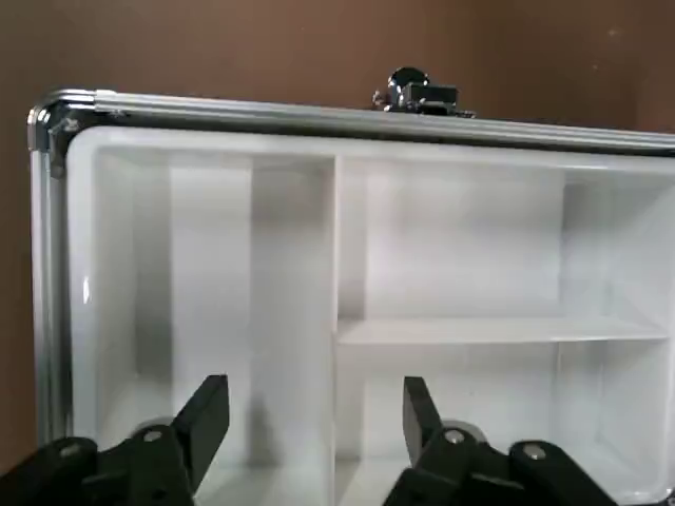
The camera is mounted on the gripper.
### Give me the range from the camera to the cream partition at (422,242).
That's 18.0 cm.

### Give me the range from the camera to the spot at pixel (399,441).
That's 18.5 cm.

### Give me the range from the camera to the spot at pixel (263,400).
That's 17.6 cm.

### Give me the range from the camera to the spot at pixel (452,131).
That's 14.4 cm.

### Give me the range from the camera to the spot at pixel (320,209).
That's 17.0 cm.

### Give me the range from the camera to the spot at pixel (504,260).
That's 18.6 cm.

